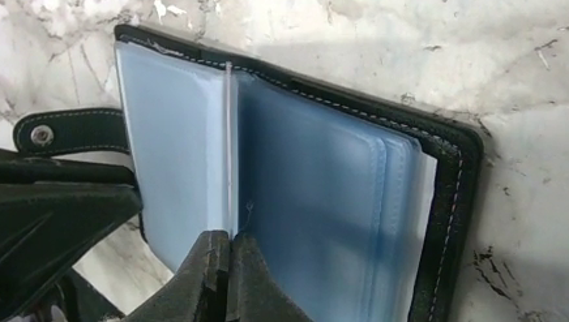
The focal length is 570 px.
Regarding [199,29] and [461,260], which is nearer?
[461,260]

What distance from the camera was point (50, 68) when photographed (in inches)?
12.01

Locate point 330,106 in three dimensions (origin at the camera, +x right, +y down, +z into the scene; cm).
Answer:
(1.2, -1.5, 15.6)

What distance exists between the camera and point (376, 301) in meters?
0.158

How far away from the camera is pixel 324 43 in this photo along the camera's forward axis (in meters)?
0.157

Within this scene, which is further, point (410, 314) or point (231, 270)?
point (410, 314)

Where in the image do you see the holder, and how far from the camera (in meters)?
[336,204], 0.161 meters

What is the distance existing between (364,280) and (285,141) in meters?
0.047

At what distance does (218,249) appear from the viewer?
0.418ft

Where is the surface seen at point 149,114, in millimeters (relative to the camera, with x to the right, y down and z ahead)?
(-52, -18, 216)

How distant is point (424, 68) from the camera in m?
0.137

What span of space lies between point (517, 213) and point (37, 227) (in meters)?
0.178

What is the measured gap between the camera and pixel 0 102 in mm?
389

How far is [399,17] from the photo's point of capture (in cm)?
13.8

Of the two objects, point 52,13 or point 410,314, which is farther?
point 52,13

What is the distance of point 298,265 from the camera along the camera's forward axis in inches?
7.20

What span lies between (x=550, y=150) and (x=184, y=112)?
0.120m

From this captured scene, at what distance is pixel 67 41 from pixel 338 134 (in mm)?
186
